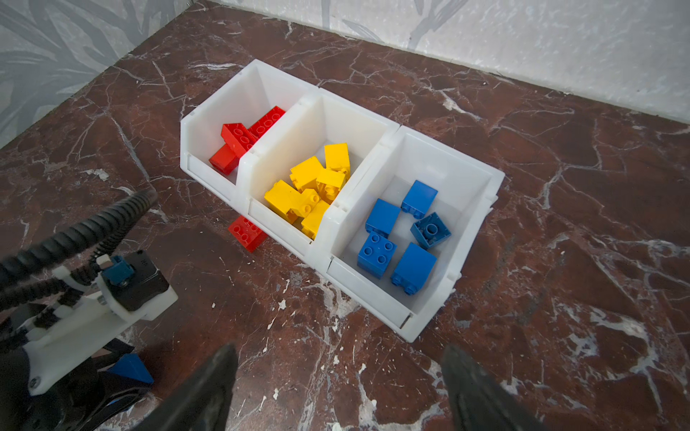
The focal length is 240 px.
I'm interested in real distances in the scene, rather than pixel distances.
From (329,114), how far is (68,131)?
0.48 metres

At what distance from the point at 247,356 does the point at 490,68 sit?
1.944 feet

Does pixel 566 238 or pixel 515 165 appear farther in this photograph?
pixel 515 165

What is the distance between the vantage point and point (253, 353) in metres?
0.27

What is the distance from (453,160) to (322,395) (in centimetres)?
26.8

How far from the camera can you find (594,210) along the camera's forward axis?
0.31 meters

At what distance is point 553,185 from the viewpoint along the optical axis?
0.33 meters

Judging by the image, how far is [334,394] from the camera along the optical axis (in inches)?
9.61

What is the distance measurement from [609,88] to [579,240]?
297 mm

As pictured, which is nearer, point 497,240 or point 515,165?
point 497,240

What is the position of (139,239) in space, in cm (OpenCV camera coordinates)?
(-27.1, 2.9, 33.4)

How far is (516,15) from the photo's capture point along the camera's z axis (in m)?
0.39

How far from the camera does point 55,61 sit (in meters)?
0.49

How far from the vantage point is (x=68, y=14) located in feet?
1.59

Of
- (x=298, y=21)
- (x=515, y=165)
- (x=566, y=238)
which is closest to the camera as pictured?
(x=566, y=238)

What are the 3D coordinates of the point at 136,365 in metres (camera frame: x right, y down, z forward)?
(-0.200, 0.140, 0.243)

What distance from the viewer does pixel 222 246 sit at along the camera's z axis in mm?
322

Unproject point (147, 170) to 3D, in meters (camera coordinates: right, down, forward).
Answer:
(-0.301, -0.068, 0.386)

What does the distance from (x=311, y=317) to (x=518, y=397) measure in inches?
8.50

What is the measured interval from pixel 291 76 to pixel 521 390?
0.43 m

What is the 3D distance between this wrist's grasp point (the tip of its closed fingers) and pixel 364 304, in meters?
0.16

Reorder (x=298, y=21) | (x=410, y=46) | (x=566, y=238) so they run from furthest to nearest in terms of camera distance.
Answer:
(x=298, y=21), (x=410, y=46), (x=566, y=238)

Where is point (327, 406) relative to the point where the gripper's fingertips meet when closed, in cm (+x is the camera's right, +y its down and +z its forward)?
(-0.7, 12.5, 14.6)

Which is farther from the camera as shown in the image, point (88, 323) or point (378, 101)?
point (378, 101)

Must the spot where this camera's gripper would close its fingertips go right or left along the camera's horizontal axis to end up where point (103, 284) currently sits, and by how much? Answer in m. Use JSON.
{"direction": "left", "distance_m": 0.161}

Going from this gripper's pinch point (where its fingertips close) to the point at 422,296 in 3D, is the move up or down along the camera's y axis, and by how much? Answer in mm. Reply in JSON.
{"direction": "down", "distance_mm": 28}

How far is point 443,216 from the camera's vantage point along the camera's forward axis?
31.6cm
